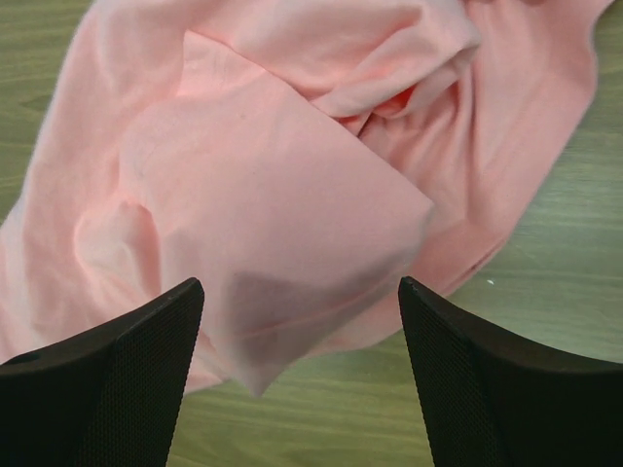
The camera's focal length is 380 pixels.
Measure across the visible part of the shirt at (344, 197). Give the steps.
Real span ≈ 30.3 cm
Opposite edges: (19, 197), (532, 197)
Span in the image = 532 − 19 = 513 px
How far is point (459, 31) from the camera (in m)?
0.139
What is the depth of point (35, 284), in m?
0.257
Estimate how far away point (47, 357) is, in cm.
7.7
